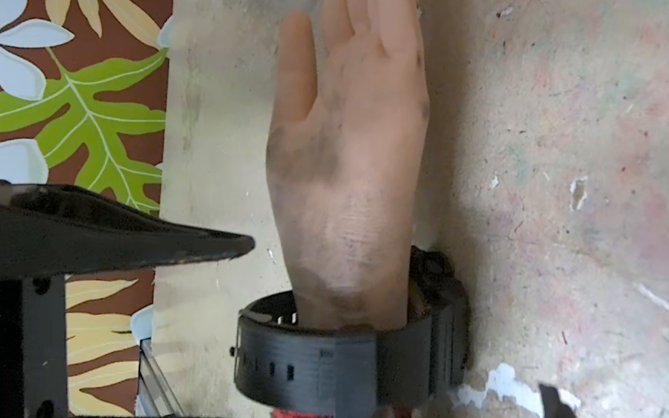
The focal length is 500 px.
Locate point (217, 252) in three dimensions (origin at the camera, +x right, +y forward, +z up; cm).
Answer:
(-3.1, 16.2, -1.1)

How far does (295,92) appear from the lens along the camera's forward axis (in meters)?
0.23

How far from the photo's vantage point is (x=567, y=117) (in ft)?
0.49

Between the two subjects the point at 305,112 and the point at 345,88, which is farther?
the point at 305,112

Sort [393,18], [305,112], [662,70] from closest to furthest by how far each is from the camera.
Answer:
[662,70], [393,18], [305,112]

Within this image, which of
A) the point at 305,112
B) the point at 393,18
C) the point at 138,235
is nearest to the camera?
the point at 138,235

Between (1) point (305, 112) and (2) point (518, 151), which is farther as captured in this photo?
(1) point (305, 112)

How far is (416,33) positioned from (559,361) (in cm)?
11.8

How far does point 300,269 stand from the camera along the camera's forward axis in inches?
7.72

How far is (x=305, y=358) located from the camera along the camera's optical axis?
166 millimetres

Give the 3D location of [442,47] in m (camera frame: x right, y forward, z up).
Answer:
(0.047, 0.208, 0.066)

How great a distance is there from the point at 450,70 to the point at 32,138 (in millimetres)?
674

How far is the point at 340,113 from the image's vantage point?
191 mm

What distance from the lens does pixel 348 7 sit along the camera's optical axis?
20.7 cm

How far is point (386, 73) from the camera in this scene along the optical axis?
0.18m

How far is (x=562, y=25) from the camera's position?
0.15 m

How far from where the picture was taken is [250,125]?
435mm

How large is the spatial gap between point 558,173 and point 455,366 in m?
0.08

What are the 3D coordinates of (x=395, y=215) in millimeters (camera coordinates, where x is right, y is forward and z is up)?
(23, 178, -2)

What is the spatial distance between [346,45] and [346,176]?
2.08 inches

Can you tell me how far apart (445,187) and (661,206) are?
0.10 m

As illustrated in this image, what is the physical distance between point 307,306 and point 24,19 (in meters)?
0.69

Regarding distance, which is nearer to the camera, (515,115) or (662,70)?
(662,70)
